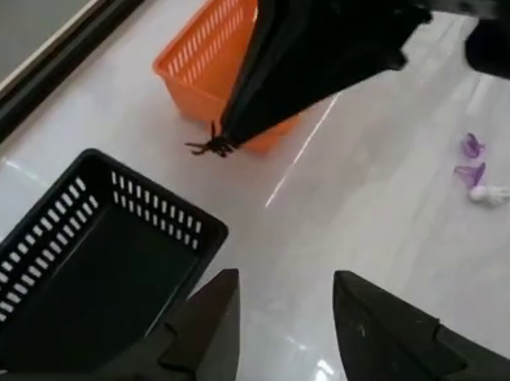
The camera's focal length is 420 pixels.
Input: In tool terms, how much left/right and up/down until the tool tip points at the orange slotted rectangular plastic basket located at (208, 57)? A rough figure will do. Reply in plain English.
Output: The end effector points straight at the orange slotted rectangular plastic basket located at (208, 57) after shifting 5 cm left and 6 cm up.
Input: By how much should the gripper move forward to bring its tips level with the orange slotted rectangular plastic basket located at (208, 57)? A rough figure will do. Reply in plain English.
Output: The remaining forward travel before the fingers are even with the orange slotted rectangular plastic basket located at (208, 57) is 30 cm.
